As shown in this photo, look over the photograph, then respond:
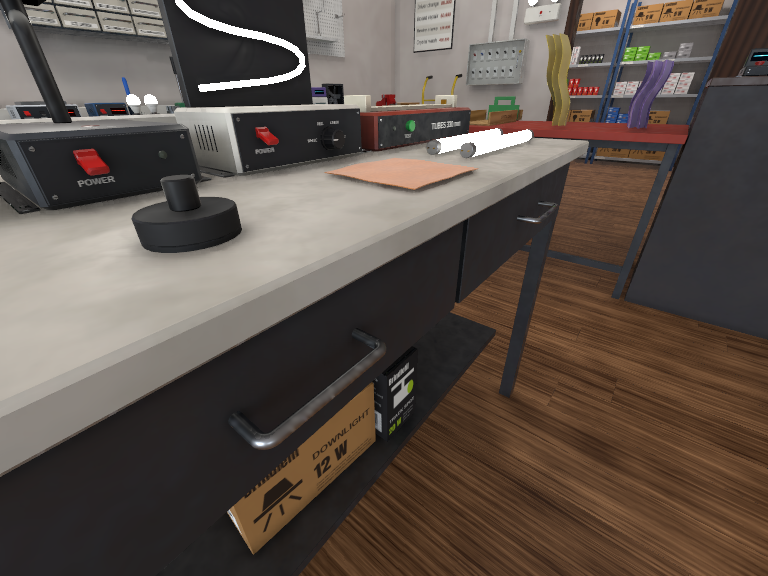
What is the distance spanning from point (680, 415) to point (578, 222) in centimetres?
211.3

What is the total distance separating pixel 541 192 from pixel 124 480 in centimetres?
73.0

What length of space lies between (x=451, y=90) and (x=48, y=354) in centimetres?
392.7

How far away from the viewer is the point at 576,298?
179.9 cm

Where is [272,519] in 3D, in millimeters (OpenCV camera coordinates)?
(-193, 400, 582)

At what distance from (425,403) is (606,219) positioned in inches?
114.92

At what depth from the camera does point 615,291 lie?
177.9 centimetres

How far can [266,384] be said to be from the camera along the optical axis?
9.52 inches

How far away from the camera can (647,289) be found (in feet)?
5.538

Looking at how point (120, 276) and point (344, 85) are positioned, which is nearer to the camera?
point (120, 276)

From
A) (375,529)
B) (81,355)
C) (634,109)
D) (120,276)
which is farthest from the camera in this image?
(634,109)

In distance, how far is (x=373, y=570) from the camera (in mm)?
772

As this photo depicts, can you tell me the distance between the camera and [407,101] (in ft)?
13.092

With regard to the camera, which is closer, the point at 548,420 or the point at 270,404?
the point at 270,404

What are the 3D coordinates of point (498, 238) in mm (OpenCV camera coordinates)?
(187, -81, 548)

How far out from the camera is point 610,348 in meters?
1.441

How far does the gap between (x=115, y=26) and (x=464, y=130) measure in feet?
7.147

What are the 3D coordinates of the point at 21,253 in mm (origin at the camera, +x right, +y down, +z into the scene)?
(-260, -25, 241)

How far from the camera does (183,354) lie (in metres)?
0.167

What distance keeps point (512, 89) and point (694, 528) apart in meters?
3.536

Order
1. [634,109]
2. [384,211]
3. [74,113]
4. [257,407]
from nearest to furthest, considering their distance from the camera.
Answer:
1. [257,407]
2. [384,211]
3. [634,109]
4. [74,113]

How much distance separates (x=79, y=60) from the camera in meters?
1.929

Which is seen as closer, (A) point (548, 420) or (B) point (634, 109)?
(A) point (548, 420)
